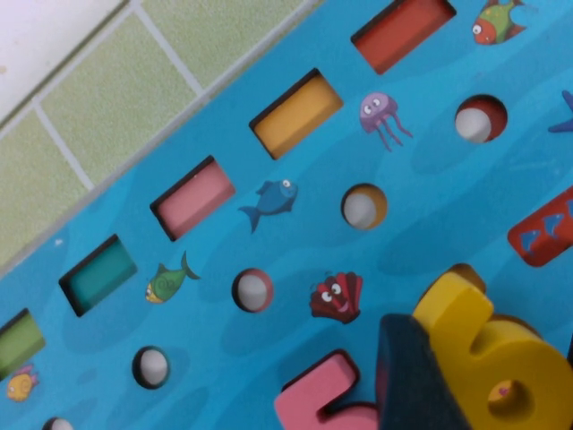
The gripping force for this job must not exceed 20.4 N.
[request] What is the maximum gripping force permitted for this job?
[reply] 20.4 N
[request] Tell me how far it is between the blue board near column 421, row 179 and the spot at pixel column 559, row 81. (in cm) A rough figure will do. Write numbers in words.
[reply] four centimetres
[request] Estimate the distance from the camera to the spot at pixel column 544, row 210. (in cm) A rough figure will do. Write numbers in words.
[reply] fourteen centimetres
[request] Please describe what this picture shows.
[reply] A dark gripper is at a yellow numeral-shaped piece above a blue board decorated with sea creatures, with coloured rectangular recesses, round holes and other numeral pieces.
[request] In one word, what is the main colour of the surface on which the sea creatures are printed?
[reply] Blue
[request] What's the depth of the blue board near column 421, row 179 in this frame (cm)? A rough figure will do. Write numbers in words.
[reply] fifteen centimetres
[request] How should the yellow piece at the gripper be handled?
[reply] Grip it firmly but gently.
